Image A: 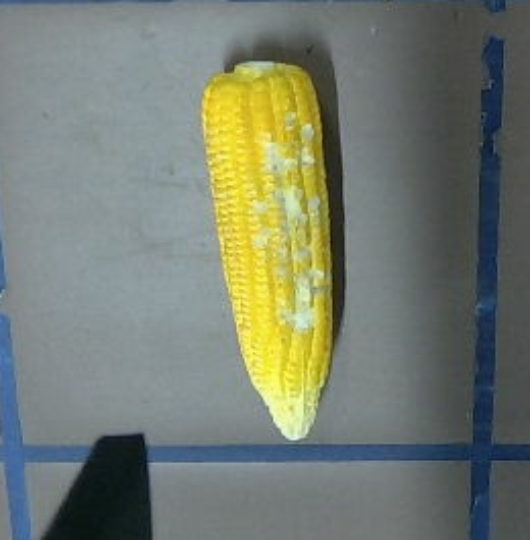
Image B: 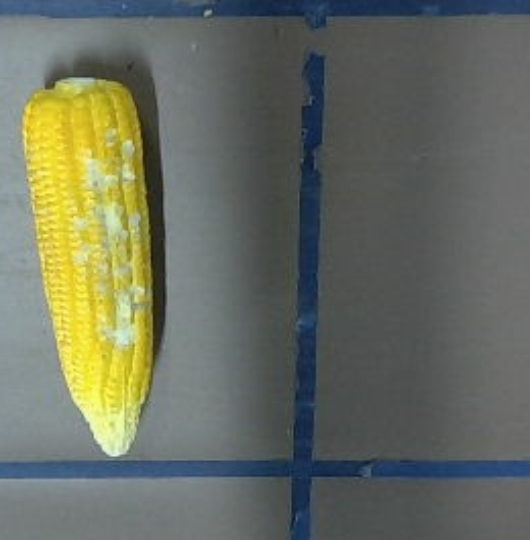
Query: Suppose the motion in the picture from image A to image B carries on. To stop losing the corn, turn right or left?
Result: left
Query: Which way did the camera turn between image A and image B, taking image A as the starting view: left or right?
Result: right
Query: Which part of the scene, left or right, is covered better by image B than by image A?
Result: right
